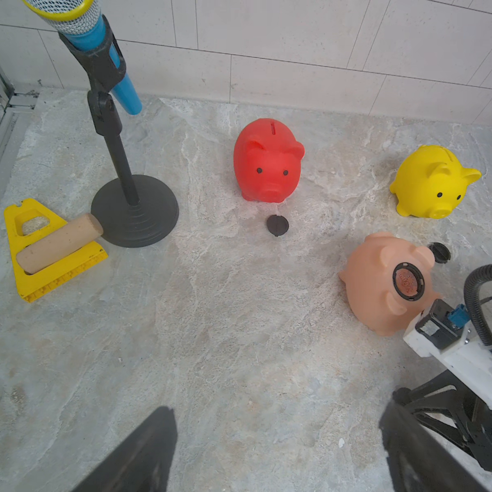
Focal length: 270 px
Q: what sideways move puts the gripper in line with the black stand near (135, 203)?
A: 0.20 m left
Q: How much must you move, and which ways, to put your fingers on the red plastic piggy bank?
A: 0.02 m left, 0.04 m up, 0.33 m forward
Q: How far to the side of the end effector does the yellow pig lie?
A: 0.24 m right
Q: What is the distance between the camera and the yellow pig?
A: 0.43 m
